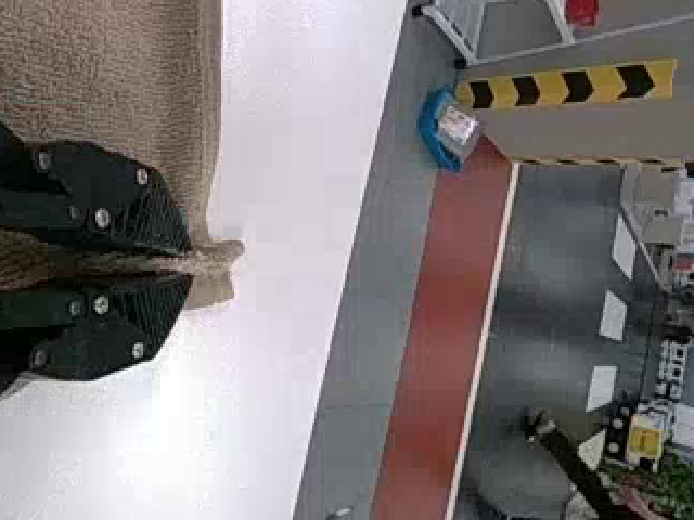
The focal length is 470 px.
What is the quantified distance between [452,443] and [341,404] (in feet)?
3.785

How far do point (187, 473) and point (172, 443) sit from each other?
2.0 centimetres

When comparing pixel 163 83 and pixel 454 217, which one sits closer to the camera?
pixel 163 83

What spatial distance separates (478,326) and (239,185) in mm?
2572

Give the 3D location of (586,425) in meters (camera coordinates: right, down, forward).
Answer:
(2.877, 1.994, 5.664)

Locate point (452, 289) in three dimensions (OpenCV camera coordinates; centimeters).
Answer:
(51.8, 14.4, 233.5)

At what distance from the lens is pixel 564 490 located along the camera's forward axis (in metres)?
5.103

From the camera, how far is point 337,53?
0.899 feet

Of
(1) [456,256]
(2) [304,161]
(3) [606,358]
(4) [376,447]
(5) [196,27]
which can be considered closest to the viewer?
(5) [196,27]

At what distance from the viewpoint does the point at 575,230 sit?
4.130 metres

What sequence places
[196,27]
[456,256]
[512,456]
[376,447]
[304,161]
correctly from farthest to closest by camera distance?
[512,456], [456,256], [376,447], [304,161], [196,27]

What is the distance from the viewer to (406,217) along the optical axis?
190.8cm

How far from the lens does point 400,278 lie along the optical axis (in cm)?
192.1

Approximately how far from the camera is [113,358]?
0.190 meters

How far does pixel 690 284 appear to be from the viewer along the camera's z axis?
39.035ft

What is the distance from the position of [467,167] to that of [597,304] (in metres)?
3.907

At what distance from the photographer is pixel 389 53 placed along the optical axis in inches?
12.24

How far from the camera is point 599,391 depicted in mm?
6095

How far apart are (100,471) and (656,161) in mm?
2604

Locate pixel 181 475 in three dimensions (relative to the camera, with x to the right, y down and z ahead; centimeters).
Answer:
(-7.9, 10.3, 22.3)

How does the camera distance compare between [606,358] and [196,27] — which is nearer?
[196,27]

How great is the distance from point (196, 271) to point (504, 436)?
137.23 inches

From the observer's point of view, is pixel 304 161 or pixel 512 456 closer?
pixel 304 161
